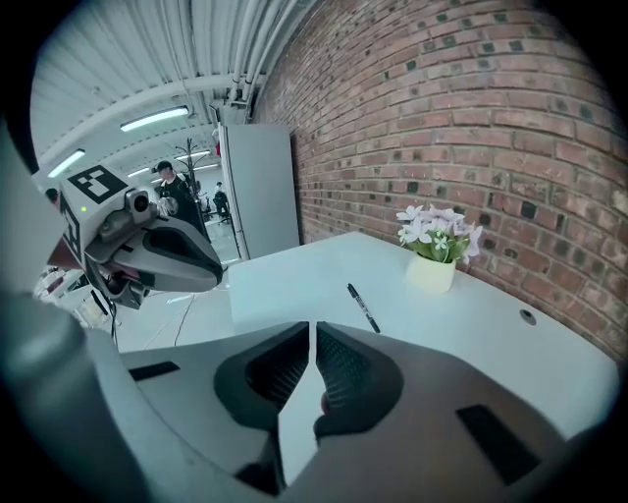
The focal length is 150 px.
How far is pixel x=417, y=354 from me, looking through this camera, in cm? 5.3 centimetres, roughly.
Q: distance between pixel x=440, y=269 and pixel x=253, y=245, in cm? roughly 125.2 centimetres
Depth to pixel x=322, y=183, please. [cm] It's about 96.8 centimetres away.
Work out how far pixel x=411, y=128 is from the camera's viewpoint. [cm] Looks like 37.7 centimetres.
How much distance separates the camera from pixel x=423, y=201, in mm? Around 444 millimetres.
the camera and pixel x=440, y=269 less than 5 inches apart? no
